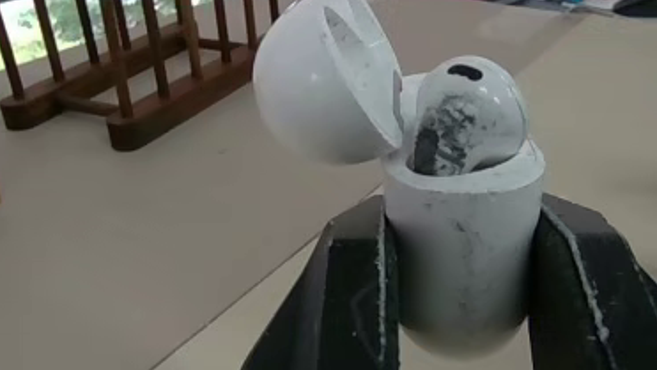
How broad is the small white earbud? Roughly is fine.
13 mm

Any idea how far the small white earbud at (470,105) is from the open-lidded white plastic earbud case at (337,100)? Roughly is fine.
16 mm

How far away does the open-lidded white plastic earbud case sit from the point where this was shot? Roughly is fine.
80 mm

